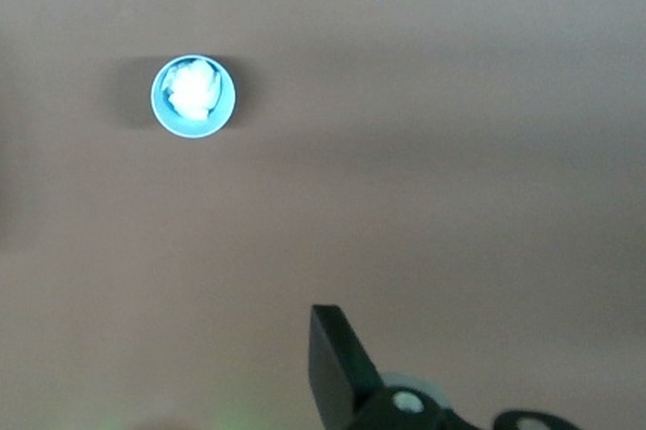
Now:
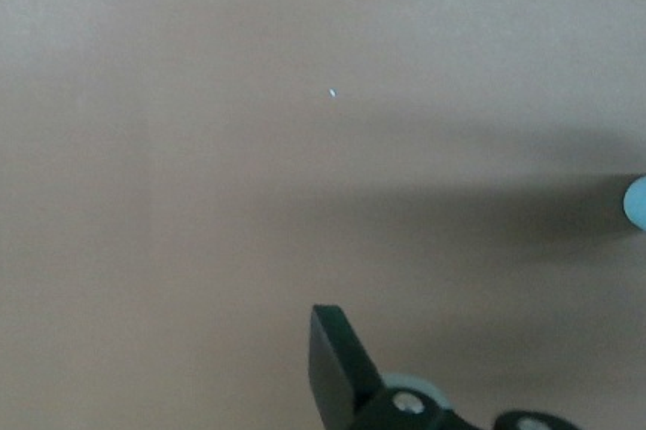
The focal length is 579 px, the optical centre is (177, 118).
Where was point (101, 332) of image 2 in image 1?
[152, 236]
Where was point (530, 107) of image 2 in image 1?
[576, 6]
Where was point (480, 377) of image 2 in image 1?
[512, 268]
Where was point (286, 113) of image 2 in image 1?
[331, 18]
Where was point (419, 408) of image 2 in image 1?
on the gripper
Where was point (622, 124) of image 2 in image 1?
out of view
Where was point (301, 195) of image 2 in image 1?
[345, 99]
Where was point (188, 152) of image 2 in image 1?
[234, 60]
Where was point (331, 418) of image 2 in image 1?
on the gripper
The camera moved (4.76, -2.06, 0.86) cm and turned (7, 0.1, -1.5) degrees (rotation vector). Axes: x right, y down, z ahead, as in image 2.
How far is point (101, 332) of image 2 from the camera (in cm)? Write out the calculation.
Match in image 1: (152, 236)
Lens distortion: small
With the camera's turn undone = (152, 236) rotated by (-7, -0.1, 1.5) degrees = (146, 311)
Disparity in x = 146 - 101 = 45 px
Pixels from centre = 146 - 177 = -31 px
Depth = (focal length * move right - pixels from centre * move ahead) / disparity = (579 * 4.76 - (-31) * 0.86) / 45 = (2756.04 - (-26.66)) / 45 = 2782.7 / 45 = 61.8 cm
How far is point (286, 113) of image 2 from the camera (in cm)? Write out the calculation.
Match in image 1: (331, 18)
Lens distortion: small
With the camera's turn undone = (331, 18) rotated by (-7, -0.1, 1.5) degrees = (330, 94)
Disparity in x = 330 - 286 = 44 px
Pixels from centre = 330 - 177 = 153 px
Depth = (focal length * move right - pixels from centre * move ahead) / disparity = (579 * 4.76 - 153 * 0.86) / 44 = (2756.04 - 131.58) / 44 = 2624.46 / 44 = 59.6 cm
